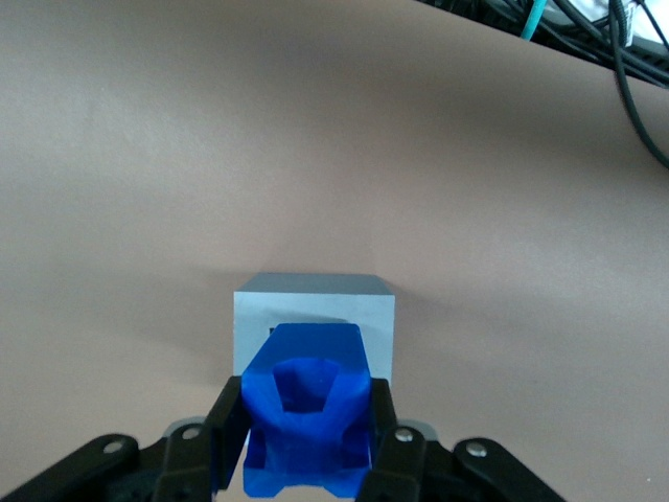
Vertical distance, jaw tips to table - 0.150 meters
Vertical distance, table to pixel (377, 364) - 0.078 meters
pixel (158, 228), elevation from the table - 0.000 meters
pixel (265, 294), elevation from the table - 0.078 meters
